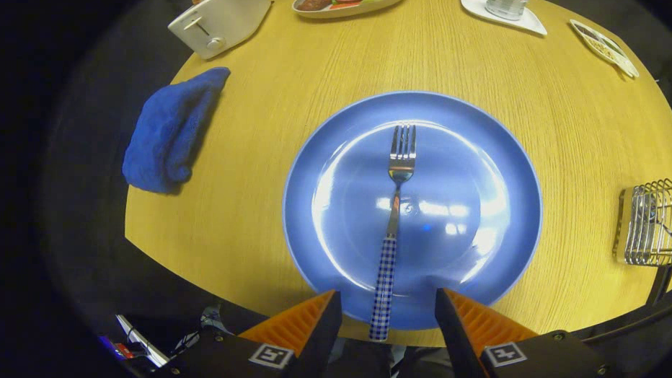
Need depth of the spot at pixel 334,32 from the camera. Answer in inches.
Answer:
10.8 in.
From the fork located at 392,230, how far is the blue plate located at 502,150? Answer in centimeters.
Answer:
12.1 cm.
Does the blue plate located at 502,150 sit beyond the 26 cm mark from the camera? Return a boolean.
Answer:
False
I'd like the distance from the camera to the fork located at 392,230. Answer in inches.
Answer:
6.9 in.
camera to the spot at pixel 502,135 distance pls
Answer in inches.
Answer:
6.0 in.
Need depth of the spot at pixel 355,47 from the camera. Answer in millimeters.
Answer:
252 mm.
